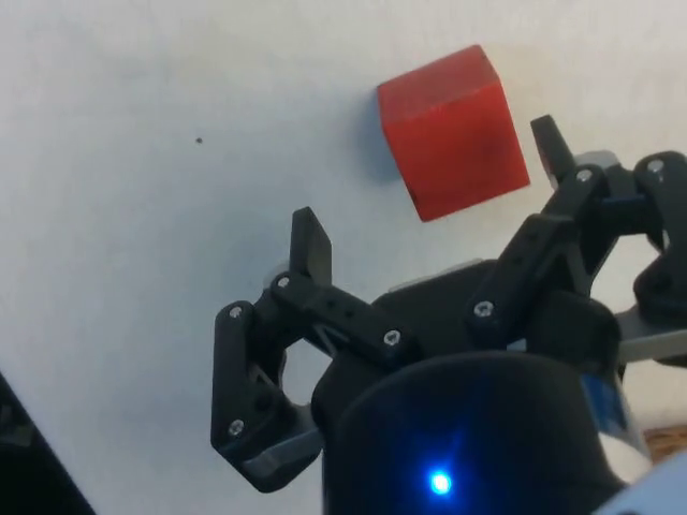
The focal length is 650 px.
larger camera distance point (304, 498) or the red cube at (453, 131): point (304, 498)
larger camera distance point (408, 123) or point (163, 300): point (163, 300)
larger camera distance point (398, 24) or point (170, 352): point (170, 352)
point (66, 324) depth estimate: 381 mm
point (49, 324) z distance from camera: 381 mm
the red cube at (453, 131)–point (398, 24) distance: 62 mm
